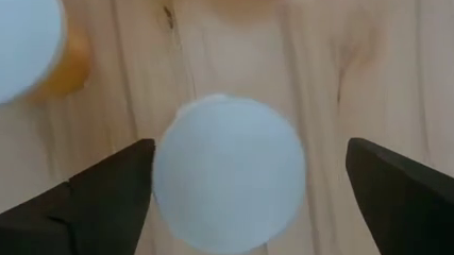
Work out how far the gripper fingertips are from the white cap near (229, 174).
16mm
